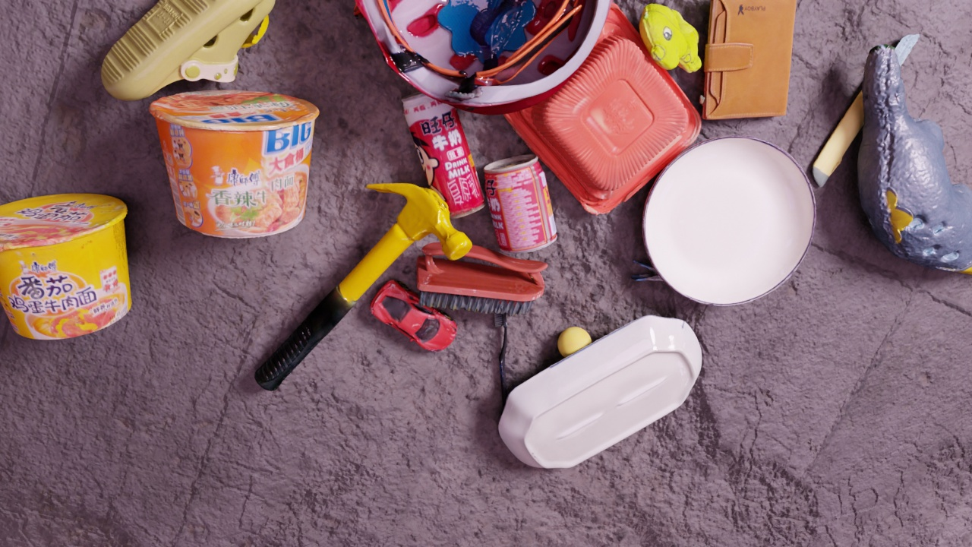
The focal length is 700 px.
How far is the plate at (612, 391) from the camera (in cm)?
83.5
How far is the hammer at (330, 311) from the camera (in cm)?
75.8
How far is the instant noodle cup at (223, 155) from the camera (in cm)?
67.5
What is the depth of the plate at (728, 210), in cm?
79.0
